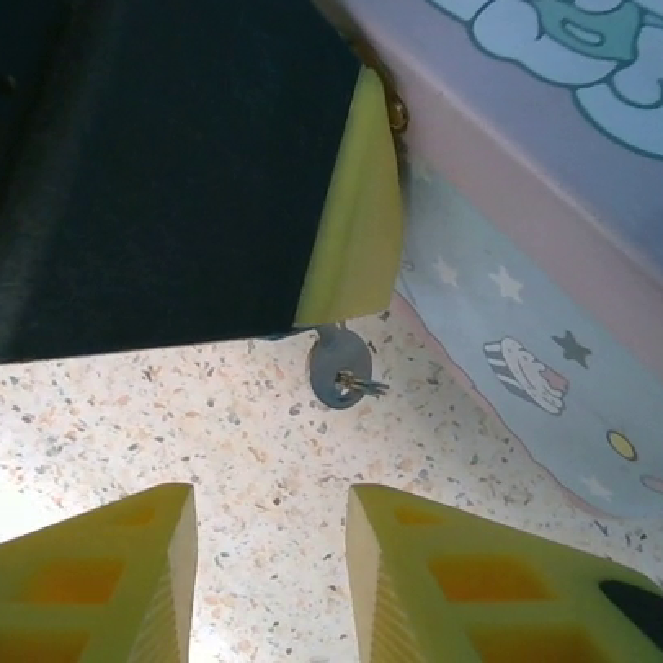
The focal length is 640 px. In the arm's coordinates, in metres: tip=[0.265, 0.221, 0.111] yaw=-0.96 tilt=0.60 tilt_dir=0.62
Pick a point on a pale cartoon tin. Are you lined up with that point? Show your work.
Pale cartoon tin: pixel (587, 92)
Spot straight below the gripper: (274, 437)
Error right in the picture ≈ 0.039 m
Error up in the picture ≈ 0.053 m
Picture right, in the arm's axes = (cos(yaw), sin(yaw)) = (cos(-0.96), sin(-0.96)) = (0.574, -0.819)
Picture up, in the arm's axes = (-sin(yaw), cos(yaw)) = (0.819, 0.574)
Move = error right × picture right + error up × picture up = 0.039 × (0.574, -0.819) + 0.053 × (0.819, 0.574) = (0.066, -0.002) m
New position = tip + move = (0.265, 0.221) + (0.066, -0.002) = (0.331, 0.219) m
Length of the move = √(0.066² + (-0.002)²) = 0.066 m
Lined up (within 0.02 m)? 0.066 ≥ 0.02, so no
